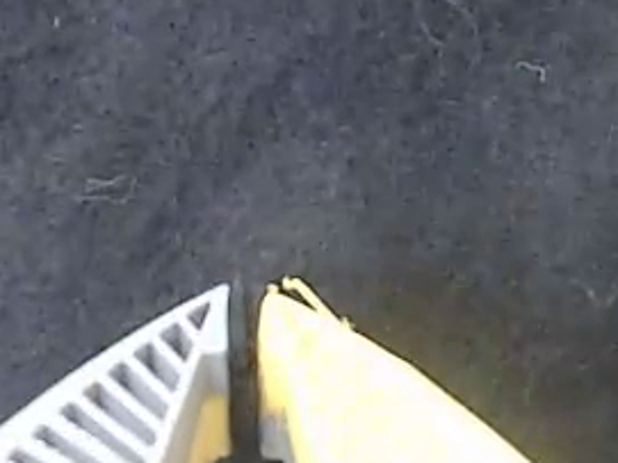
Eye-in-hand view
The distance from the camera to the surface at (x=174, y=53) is 14cm.
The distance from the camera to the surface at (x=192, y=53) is 14cm.
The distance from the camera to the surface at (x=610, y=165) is 14cm.
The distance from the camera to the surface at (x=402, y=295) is 14cm.
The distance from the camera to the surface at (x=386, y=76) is 14cm.
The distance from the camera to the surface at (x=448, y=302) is 14cm.
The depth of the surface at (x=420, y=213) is 14cm.
